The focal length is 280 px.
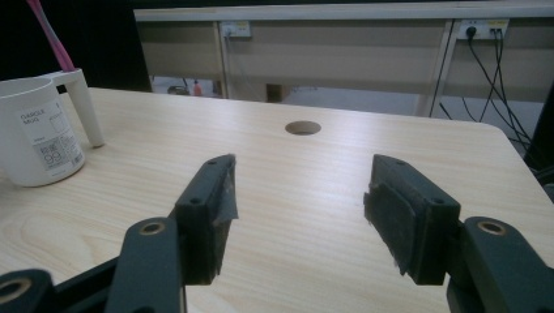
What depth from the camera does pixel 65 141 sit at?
29.9cm

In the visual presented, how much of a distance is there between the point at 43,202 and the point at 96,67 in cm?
123.3

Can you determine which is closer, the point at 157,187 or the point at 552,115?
the point at 157,187

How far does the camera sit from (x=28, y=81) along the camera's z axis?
1.010 ft

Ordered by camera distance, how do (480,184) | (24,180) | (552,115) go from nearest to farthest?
1. (480,184)
2. (24,180)
3. (552,115)

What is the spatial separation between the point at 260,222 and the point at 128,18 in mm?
1356

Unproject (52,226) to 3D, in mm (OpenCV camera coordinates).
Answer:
(-194, 60, 244)

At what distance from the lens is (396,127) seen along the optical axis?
384 mm

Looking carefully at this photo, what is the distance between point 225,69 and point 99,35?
69.6 cm

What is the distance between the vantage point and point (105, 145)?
0.378 m

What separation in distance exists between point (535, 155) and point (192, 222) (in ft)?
4.684

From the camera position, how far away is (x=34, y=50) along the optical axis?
1.071 m

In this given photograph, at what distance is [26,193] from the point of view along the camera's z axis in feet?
0.946

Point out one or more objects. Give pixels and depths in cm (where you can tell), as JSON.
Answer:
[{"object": "toothbrush", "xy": [51, 34]}, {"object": "mug", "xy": [41, 138], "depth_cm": 27.8}]

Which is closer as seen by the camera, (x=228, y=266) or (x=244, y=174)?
(x=228, y=266)

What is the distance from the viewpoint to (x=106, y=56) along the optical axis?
49.65 inches

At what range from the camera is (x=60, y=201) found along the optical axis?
274 millimetres

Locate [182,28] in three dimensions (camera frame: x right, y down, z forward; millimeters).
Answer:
(-563, -780, 1696)
